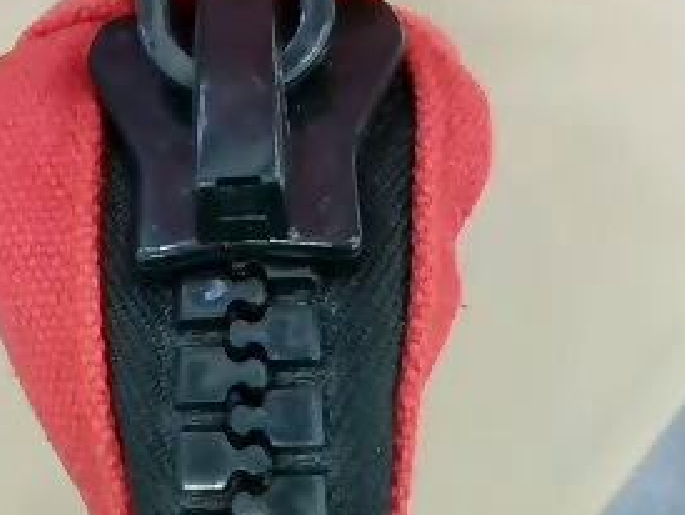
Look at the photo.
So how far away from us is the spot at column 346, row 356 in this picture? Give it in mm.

77 mm

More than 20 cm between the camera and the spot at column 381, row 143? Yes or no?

no

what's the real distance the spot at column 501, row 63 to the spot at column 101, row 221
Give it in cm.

34.6 cm

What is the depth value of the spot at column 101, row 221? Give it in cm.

8.3 cm

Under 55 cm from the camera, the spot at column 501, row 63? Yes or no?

yes

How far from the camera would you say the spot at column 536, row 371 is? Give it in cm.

44.8 cm

